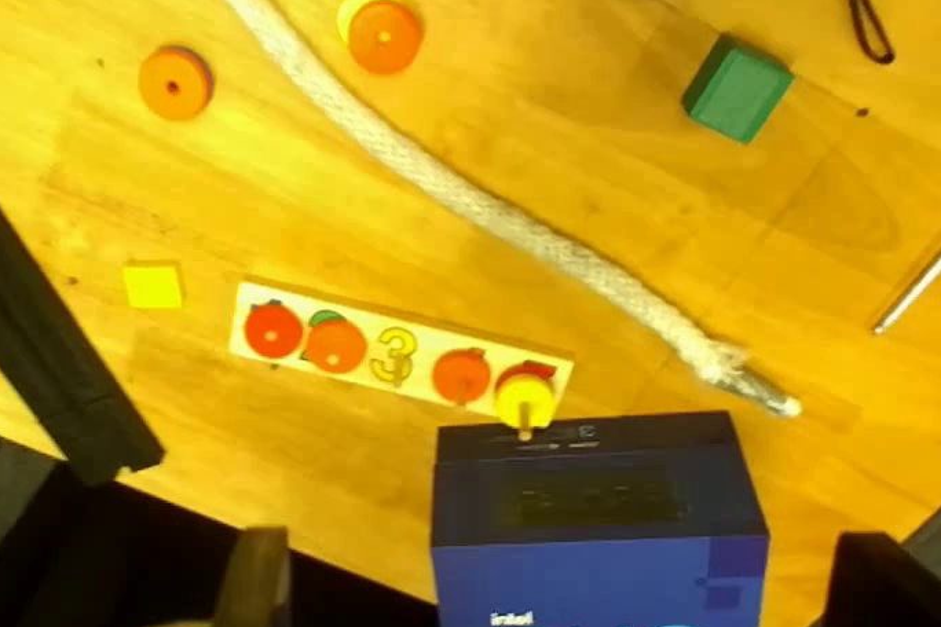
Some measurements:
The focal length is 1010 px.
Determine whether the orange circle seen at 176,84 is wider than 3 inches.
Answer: no
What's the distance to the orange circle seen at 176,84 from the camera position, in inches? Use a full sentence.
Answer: From where the picture was taken, the orange circle seen at 176,84 is about 22 inches away.
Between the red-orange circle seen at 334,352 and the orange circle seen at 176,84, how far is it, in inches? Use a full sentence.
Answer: Going straight from the orange circle seen at 176,84 to the red-orange circle seen at 334,352 covers 7 inches.
